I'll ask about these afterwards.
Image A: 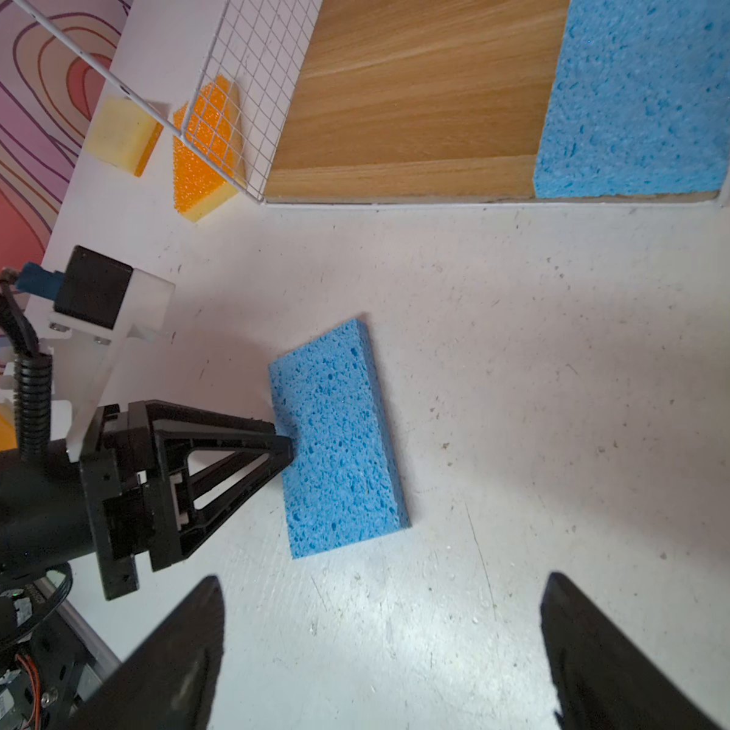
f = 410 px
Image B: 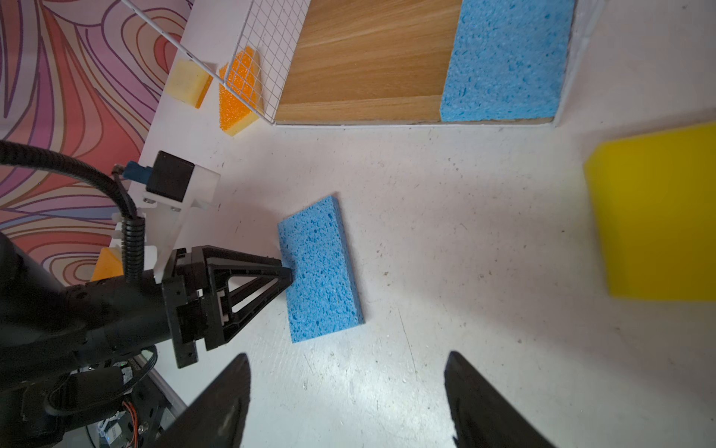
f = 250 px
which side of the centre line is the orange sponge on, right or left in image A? left
